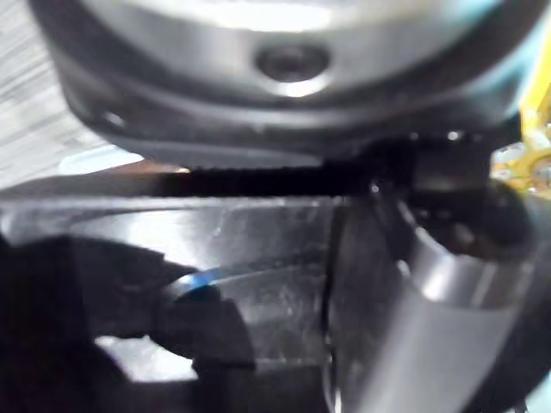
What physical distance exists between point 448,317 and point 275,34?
0.177ft

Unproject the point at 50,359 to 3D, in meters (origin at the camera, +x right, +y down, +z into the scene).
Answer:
(-0.069, 0.040, 0.074)

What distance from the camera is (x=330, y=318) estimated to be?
74 mm

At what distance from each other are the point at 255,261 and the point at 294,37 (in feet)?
0.177

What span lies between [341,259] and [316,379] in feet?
0.158

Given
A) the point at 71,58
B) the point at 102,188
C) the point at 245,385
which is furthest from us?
the point at 245,385

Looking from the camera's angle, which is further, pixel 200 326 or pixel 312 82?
pixel 200 326

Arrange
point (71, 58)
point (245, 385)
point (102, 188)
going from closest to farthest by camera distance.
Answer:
point (71, 58), point (102, 188), point (245, 385)

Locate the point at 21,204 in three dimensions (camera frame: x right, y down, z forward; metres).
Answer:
(-0.066, -0.004, 0.063)

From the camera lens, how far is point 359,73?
46mm

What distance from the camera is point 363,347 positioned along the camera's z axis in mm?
53

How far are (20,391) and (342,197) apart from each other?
0.330ft

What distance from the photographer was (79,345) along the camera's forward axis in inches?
3.06

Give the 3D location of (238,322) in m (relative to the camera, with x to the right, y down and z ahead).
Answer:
(-0.015, 0.031, 0.080)

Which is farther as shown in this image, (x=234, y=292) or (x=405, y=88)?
(x=234, y=292)

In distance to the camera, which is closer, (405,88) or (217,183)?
(405,88)

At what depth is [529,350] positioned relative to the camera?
78 millimetres

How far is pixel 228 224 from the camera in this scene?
68 millimetres

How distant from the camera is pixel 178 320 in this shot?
7.9 cm

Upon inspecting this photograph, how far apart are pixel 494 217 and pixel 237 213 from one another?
0.054 m

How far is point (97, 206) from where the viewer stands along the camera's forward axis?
0.063 metres

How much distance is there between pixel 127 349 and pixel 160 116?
2.85 inches

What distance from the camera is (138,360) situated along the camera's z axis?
82 millimetres
